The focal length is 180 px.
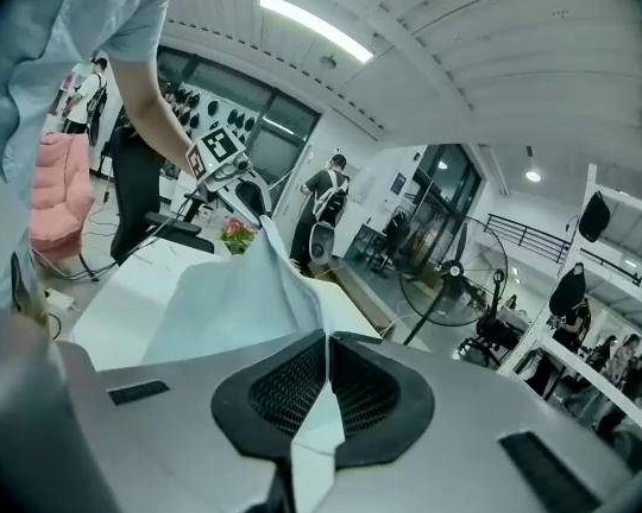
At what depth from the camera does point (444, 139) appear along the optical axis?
1860 millimetres

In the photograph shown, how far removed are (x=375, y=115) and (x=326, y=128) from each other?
0.910 metres

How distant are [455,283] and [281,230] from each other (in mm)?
2453

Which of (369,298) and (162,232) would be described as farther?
(369,298)

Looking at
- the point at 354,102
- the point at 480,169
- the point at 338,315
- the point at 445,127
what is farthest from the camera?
the point at 480,169

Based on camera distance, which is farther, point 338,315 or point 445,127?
point 445,127

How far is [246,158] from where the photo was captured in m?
0.291

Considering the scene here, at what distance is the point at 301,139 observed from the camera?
2950 millimetres

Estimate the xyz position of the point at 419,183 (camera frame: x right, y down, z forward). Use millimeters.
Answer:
(2591, -1915, 4140)

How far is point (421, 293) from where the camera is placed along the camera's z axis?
1.216 m

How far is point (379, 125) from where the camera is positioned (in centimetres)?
278.3

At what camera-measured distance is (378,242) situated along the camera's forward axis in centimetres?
393.5

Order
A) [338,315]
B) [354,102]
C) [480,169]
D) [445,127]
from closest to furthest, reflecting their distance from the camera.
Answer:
1. [338,315]
2. [445,127]
3. [354,102]
4. [480,169]

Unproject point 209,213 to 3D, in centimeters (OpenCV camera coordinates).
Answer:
(-172.7, -65.0, 250.1)

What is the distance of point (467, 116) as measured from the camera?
4.517 feet

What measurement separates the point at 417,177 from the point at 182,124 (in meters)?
5.181

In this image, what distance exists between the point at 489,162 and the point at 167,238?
7.545 meters

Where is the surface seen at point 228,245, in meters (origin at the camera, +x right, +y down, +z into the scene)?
(-0.247, -0.028, 0.454)

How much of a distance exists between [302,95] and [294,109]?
0.362m

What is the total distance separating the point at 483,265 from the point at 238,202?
1.434 metres

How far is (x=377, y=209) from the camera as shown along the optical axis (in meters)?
3.644

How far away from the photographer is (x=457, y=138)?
5.519 feet
